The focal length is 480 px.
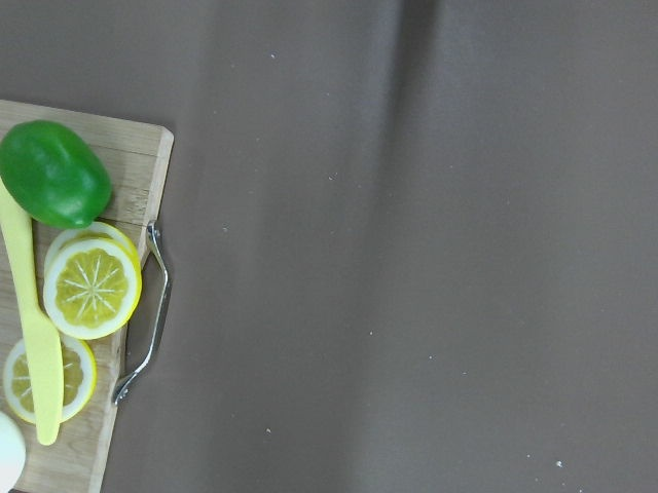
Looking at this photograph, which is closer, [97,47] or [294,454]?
[294,454]

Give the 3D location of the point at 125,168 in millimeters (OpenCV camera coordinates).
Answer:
(-129, -48, 300)

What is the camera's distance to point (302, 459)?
295mm

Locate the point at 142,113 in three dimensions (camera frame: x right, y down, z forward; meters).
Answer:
(-0.126, -0.088, 0.319)

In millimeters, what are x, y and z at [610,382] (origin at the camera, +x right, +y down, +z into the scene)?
(170, 84, 288)

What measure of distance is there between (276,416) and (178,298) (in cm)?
9.8

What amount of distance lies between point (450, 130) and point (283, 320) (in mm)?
163

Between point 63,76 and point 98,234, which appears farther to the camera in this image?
point 63,76

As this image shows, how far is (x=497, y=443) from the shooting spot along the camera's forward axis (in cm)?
28.9

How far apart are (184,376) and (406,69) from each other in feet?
0.805

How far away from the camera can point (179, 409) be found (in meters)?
0.302

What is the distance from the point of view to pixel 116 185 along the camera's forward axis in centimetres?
29.9

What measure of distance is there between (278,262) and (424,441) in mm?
143

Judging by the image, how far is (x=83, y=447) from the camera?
290 mm

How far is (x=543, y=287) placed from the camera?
0.295m

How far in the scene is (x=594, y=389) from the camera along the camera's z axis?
0.288 m

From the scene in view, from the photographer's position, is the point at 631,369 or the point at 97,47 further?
the point at 97,47

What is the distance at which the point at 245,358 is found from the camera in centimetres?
30.2

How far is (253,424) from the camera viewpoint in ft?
0.980

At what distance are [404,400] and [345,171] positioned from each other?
0.490ft

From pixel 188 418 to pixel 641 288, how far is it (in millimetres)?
293
